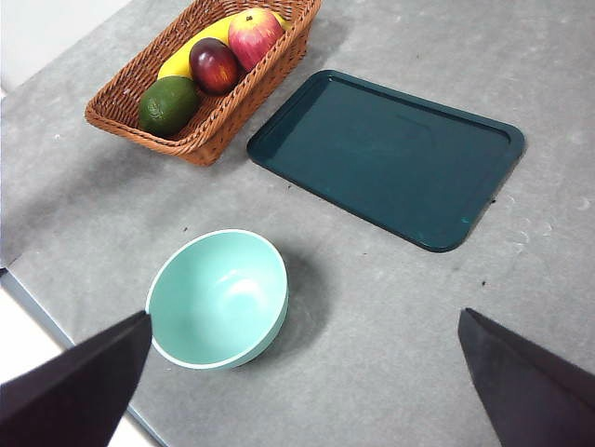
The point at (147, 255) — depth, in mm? 450 mm
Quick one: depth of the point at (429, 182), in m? 0.415 m
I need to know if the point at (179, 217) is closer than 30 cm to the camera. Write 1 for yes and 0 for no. 0
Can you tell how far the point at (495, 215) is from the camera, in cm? 38.4 cm
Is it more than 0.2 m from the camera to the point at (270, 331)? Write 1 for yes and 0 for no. 1
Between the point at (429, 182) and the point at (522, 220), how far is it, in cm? 8.9 cm
